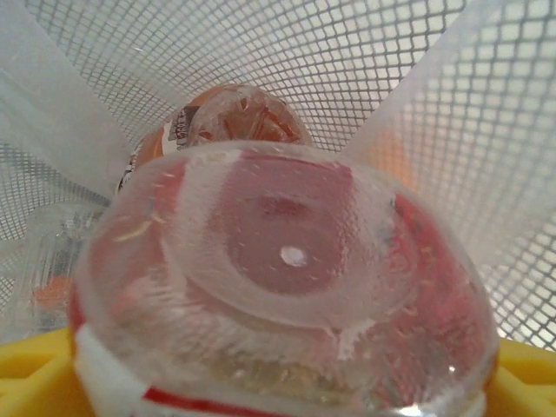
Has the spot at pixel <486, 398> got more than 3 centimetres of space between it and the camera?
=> Yes.
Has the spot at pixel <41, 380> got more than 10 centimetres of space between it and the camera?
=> No.
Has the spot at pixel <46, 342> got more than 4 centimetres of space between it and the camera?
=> Yes.
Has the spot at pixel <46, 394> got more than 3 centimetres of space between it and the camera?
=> Yes.
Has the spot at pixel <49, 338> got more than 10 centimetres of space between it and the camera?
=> No.
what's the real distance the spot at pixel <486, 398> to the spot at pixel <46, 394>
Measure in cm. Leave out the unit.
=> 8.2
